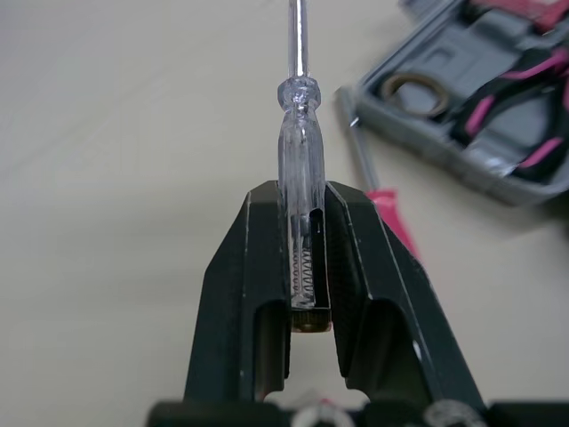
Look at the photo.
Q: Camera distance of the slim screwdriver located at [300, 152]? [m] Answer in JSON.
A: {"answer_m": 0.095}
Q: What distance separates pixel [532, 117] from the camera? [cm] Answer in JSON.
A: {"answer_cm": 20.9}
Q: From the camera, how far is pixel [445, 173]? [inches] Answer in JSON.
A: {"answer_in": 7.9}
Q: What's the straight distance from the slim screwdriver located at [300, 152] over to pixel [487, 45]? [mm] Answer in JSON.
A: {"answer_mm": 242}
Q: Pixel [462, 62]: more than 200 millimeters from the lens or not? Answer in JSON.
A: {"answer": true}
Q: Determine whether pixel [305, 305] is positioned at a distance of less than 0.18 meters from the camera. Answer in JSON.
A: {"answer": true}
